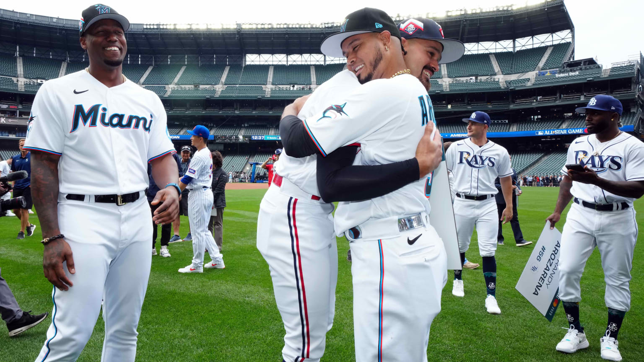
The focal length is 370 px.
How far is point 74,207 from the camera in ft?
6.42

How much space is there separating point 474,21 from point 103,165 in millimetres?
46391

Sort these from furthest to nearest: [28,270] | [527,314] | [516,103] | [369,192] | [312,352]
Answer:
1. [516,103]
2. [28,270]
3. [527,314]
4. [312,352]
5. [369,192]

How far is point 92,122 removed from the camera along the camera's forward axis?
2031 millimetres

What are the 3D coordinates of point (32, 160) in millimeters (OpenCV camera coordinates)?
(-1484, -107, 1904)

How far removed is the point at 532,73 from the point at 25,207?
4918 cm

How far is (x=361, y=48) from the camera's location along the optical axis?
1801 mm

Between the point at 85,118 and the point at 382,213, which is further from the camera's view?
the point at 85,118

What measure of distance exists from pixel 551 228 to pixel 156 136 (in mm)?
4093

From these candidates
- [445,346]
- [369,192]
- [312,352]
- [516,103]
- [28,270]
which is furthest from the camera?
[516,103]

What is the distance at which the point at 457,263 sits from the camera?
1.86 metres

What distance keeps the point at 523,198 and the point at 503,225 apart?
1035cm

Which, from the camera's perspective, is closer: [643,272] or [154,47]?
[643,272]

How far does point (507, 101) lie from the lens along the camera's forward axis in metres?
43.5

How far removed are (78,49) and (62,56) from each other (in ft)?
7.76

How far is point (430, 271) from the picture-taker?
1.50m

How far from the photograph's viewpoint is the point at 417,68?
6.38ft

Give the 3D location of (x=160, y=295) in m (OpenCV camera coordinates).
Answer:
(-2.14, 1.52, 4.92)

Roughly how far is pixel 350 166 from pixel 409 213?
1.06 ft

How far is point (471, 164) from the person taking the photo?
5.16 m

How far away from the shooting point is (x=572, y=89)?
40.3 m

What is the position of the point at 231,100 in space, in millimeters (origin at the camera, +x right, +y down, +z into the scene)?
(-11804, -10544, 48469)

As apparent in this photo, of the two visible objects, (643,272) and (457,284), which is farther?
(643,272)
